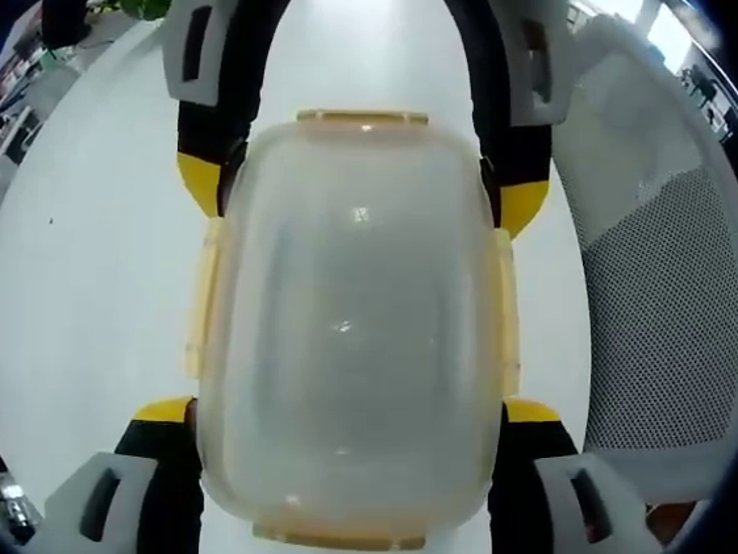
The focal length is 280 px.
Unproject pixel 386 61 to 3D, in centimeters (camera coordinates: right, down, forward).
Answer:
(2.2, -23.3, 23.5)

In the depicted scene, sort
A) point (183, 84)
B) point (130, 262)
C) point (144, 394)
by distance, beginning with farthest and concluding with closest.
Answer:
1. point (130, 262)
2. point (144, 394)
3. point (183, 84)

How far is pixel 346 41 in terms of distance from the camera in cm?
25.0

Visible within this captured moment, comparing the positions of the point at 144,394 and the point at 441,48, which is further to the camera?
the point at 441,48

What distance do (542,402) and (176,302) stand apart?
25.2cm

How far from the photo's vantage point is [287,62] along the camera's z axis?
0.233 m

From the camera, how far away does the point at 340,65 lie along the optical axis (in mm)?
230

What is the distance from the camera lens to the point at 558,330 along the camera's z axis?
0.157m

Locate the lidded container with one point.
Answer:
(351, 334)

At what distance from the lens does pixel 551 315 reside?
0.524 feet

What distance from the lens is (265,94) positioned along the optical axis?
0.702 feet

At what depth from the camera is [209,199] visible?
0.358 ft

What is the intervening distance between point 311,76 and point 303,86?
0.019m

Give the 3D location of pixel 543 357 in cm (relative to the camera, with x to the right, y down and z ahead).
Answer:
(11.5, 5.3, 15.1)

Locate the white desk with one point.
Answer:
(91, 255)

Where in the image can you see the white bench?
[78,282]

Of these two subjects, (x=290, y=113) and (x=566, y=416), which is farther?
(x=290, y=113)

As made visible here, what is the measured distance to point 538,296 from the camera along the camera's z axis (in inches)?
6.43

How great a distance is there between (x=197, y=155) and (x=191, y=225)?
0.343 ft

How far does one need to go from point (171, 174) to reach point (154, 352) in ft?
0.489
